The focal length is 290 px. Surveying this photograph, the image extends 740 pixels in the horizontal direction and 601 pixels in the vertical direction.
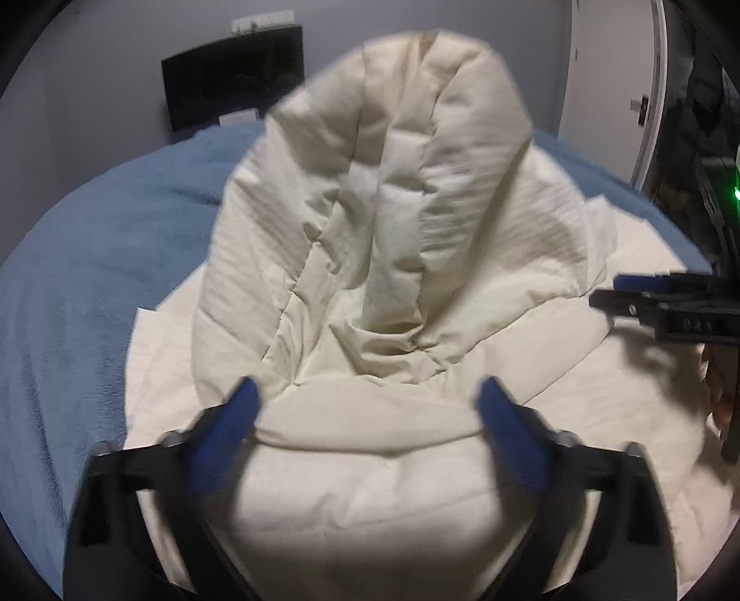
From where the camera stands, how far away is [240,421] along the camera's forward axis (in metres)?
0.077

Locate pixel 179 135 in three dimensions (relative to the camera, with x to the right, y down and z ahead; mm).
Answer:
(-989, -856, 1022)

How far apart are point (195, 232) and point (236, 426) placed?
0.756 ft

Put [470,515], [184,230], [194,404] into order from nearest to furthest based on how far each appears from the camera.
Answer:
[470,515]
[194,404]
[184,230]

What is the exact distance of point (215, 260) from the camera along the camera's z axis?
0.105m

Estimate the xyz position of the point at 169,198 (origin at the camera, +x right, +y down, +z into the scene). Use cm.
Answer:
(-25.2, -12.8, 27.1)

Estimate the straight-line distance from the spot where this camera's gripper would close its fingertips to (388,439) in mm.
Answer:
44

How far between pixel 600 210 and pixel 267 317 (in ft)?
0.928

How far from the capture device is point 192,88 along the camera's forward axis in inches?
33.17

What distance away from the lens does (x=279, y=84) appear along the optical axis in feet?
3.312

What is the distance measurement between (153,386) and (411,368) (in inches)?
4.68

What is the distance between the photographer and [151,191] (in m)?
0.285

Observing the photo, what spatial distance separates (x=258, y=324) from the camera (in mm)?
108

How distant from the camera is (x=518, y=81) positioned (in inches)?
53.18

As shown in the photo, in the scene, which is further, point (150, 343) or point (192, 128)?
point (192, 128)

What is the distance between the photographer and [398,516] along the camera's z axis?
67 mm

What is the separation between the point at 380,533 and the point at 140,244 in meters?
0.315

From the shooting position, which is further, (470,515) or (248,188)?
(248,188)

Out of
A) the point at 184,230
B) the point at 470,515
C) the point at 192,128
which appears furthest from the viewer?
the point at 192,128

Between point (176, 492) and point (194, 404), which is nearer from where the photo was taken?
point (176, 492)

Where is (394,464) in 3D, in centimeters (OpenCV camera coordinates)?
(0.8, 5.4, 8.4)

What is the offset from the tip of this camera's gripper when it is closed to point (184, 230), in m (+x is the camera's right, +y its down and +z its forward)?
(-0.188, -0.107, 0.104)

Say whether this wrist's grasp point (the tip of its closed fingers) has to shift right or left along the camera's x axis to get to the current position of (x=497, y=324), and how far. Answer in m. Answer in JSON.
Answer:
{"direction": "right", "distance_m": 0.060}

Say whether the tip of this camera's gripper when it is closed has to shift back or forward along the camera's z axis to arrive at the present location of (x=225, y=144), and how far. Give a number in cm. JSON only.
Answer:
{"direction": "forward", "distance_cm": 27.4}

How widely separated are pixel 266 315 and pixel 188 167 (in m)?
0.389

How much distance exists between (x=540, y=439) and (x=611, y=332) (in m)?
0.122

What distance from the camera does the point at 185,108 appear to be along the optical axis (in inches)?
35.42
